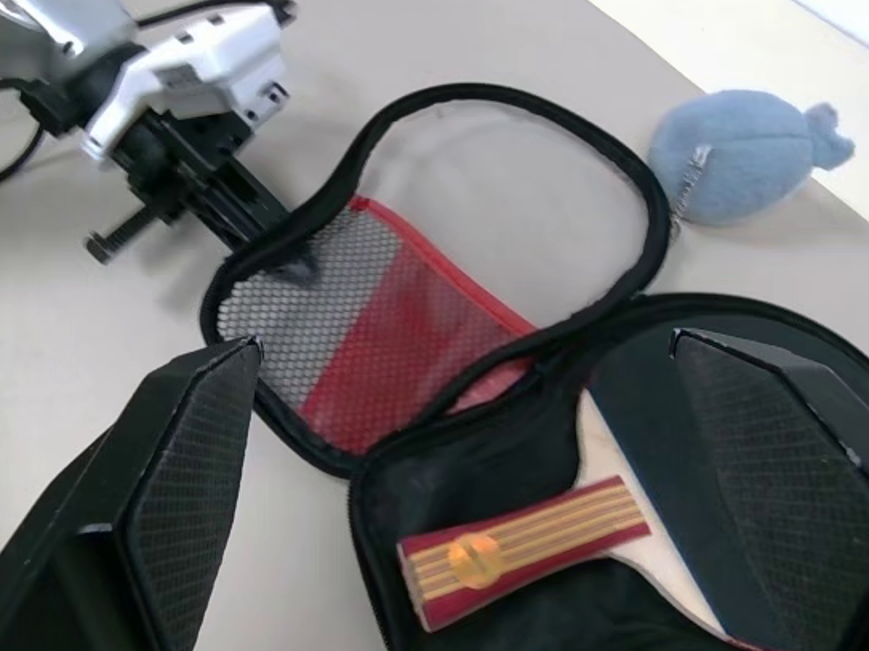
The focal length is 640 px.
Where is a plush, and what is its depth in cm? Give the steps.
Location: (730, 152)
Opposite edges: (720, 91), (775, 202)
Size in pixels = sqrt((775 - 720)^2 + (202 - 91)^2) = 124 px
True size: about 7.1 cm
Distance from the camera = focal length * true size / size in pixels = 640 * 7.1 / 124 = 36.6 cm
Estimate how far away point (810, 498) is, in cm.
7.1
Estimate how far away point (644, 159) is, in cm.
43.4
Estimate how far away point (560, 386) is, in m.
0.30
